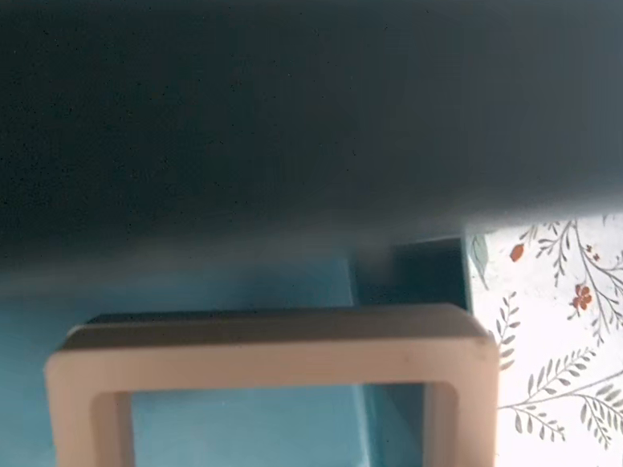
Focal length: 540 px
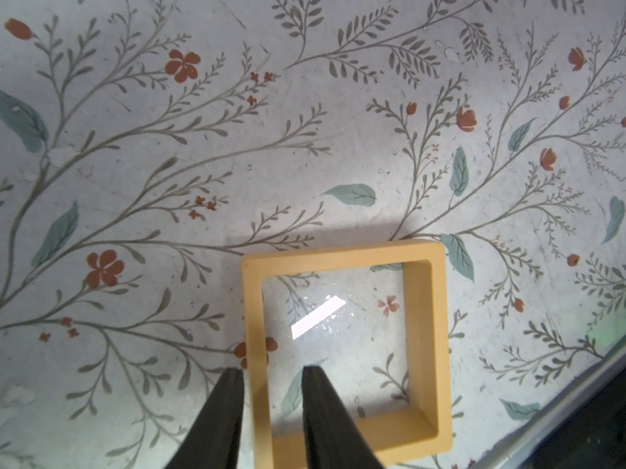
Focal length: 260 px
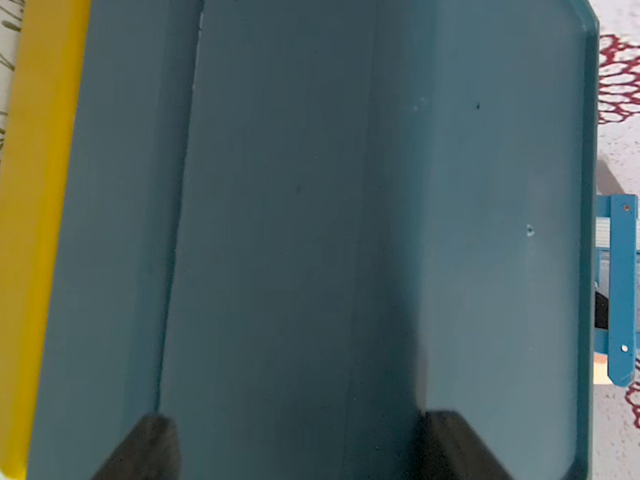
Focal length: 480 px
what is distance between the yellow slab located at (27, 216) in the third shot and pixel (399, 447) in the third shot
I get 163 mm.
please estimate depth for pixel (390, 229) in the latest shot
Approximately 89 mm.
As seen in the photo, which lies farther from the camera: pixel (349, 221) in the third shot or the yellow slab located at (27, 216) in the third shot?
The yellow slab located at (27, 216) in the third shot is further away.
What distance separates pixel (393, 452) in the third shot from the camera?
About 95 mm from the camera.
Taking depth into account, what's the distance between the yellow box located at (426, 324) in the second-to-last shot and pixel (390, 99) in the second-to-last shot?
109 mm
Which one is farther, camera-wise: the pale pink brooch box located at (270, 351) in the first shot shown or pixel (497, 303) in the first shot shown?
Pixel (497, 303) in the first shot shown.
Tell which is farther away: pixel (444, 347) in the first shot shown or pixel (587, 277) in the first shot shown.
Pixel (587, 277) in the first shot shown is further.
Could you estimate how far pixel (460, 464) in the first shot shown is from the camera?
I'd say 83 mm.
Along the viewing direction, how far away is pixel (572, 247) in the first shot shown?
I'd estimate 281 mm.
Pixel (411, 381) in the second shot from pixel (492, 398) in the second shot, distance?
Around 56 mm.
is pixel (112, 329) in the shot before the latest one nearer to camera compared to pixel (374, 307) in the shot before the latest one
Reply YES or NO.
YES
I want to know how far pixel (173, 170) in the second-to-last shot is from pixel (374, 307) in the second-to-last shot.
117 mm
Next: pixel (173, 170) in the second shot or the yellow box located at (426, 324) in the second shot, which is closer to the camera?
Pixel (173, 170) in the second shot is nearer the lens.
